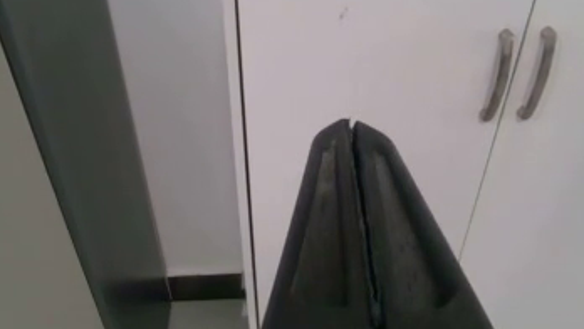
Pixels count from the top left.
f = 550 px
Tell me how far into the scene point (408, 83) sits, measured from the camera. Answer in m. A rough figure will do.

0.43 m

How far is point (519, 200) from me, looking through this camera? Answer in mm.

524 mm

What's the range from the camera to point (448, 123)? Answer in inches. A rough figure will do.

18 in

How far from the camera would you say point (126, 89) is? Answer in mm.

682 mm

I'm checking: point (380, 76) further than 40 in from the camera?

no

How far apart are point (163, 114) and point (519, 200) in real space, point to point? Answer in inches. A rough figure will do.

17 in

